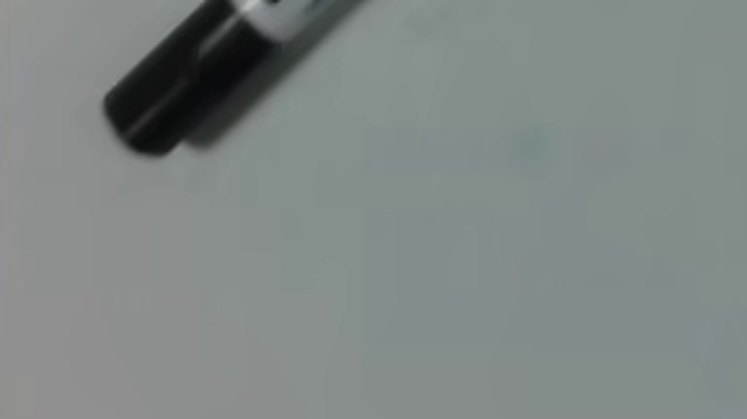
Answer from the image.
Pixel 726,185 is 0.0 in above the work surface.
